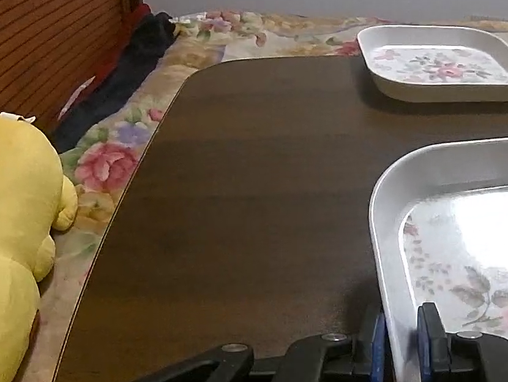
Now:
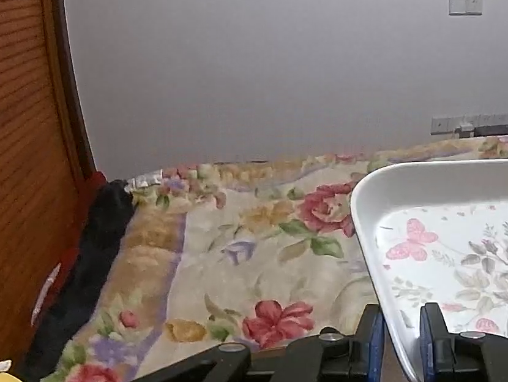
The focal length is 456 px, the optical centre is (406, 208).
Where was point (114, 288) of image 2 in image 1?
[147, 91]
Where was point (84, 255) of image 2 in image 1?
[121, 67]
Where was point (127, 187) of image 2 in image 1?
[171, 20]
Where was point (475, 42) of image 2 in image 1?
out of view
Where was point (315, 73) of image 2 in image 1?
out of view
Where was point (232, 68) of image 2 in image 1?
out of view
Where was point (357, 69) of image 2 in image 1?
out of view
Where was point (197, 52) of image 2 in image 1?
out of view
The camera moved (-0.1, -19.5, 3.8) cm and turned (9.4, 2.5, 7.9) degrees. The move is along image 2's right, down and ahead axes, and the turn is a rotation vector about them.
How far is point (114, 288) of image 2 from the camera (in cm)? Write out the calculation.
Same point in image 1: (147, 91)
Lens distortion: too large to triangulate
Depth by eye: about 78.3 cm
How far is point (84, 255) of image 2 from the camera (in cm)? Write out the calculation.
Same point in image 1: (121, 67)
Lens distortion: too large to triangulate
Depth by eye: about 84.8 cm
